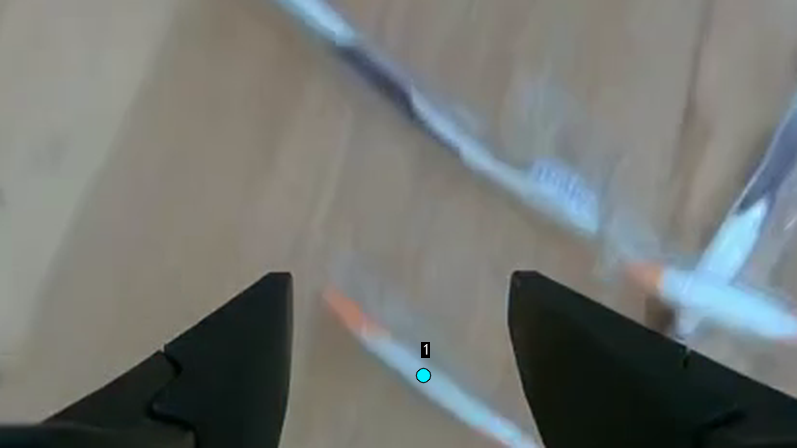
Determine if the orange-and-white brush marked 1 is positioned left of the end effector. No
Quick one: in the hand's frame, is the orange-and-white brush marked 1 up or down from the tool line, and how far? Down 63 mm
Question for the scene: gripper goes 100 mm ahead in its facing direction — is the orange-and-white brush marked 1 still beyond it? No
